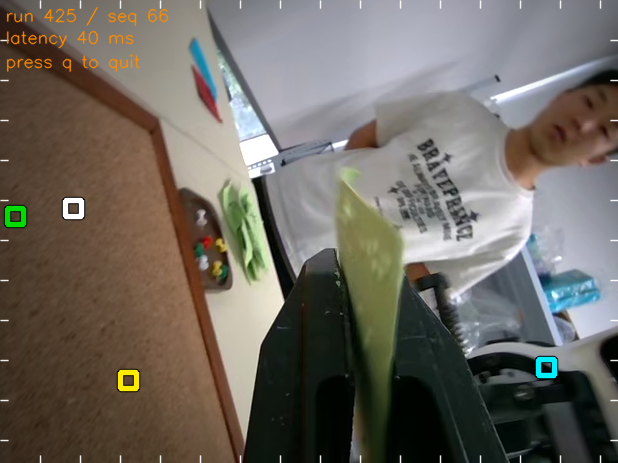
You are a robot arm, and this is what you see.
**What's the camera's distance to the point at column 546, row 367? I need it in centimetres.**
14.2 cm

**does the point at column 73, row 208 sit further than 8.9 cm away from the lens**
Yes

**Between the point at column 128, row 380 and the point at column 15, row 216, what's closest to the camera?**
The point at column 15, row 216

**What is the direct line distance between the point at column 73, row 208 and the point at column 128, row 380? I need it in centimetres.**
8.6 cm

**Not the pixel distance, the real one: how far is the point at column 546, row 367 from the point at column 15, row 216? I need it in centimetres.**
21.0 cm

